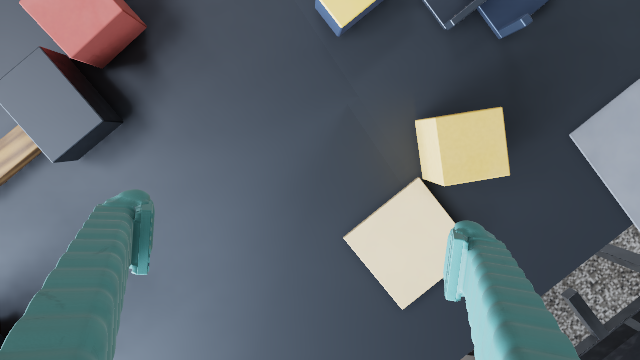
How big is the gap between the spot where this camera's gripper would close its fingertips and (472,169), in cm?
29.0

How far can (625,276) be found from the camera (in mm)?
1529

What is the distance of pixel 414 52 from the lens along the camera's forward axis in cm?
58.8

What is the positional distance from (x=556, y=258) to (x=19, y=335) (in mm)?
659

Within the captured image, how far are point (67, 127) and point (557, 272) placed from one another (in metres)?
0.663

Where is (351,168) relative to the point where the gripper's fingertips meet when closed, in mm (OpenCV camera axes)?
(54, -56, 300)

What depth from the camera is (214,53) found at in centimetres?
57.8

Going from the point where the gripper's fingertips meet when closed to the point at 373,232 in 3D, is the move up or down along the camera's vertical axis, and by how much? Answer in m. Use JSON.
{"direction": "down", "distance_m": 0.031}

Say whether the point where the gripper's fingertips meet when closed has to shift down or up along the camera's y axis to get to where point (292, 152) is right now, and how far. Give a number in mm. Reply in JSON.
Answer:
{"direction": "up", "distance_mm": 77}

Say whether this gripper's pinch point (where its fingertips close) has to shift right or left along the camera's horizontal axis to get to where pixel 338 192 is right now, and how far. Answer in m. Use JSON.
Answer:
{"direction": "right", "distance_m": 0.037}

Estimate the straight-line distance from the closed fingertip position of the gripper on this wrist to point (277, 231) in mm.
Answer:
309

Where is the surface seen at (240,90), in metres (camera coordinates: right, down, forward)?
(-0.104, -0.117, 0.584)

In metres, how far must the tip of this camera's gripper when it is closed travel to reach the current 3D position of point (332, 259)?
0.320

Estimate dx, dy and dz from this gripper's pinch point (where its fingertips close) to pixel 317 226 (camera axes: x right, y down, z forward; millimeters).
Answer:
(9, 23, 306)

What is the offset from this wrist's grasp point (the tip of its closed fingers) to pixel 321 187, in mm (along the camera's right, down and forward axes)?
(14, -30, 301)

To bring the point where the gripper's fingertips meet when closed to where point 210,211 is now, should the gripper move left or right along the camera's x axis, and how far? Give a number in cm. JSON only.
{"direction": "left", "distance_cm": 13.4}

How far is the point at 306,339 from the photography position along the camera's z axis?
0.621 meters

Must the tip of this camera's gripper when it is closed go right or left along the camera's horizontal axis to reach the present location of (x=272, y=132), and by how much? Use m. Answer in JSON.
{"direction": "left", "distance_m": 0.051}

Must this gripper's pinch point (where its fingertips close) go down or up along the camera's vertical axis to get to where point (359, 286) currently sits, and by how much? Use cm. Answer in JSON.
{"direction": "down", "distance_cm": 10.7}

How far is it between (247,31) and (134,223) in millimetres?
392
